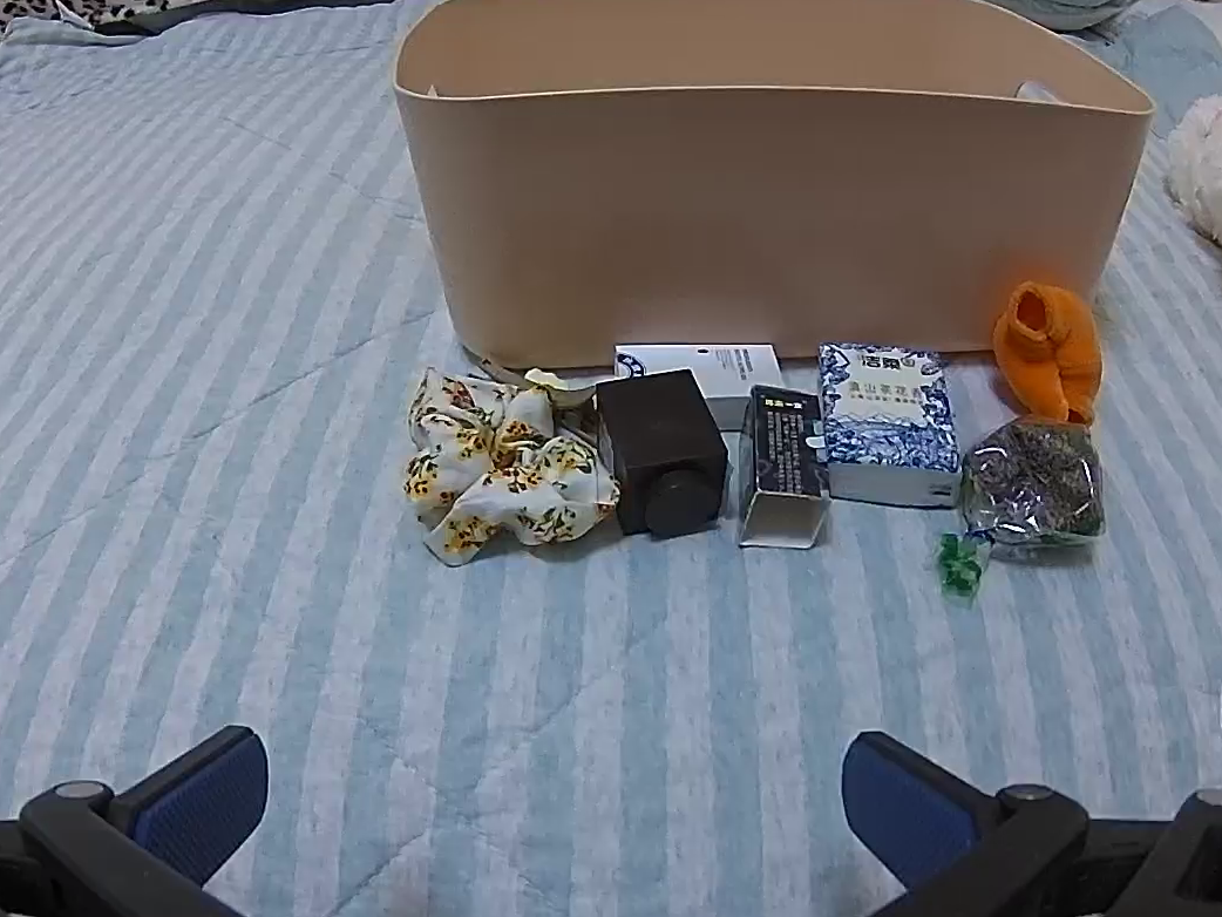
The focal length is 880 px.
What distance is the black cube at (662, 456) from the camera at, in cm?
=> 25.7 centimeters, roughly.
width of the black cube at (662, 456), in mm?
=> About 35 millimeters.
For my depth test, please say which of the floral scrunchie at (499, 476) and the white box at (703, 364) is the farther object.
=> The more distant is the white box.
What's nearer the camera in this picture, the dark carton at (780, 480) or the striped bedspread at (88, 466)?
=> The dark carton is closer.
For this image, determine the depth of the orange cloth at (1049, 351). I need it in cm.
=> Roughly 28.6 centimeters.
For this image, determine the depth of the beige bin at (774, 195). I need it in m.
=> Somewhere near 0.265 meters.
